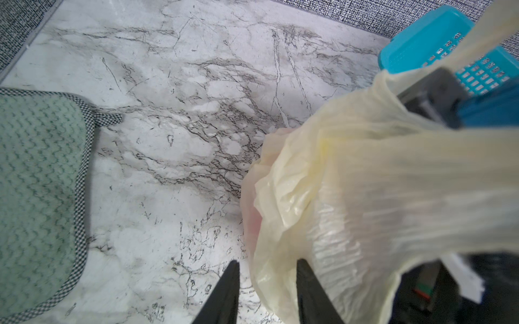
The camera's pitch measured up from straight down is 23°.
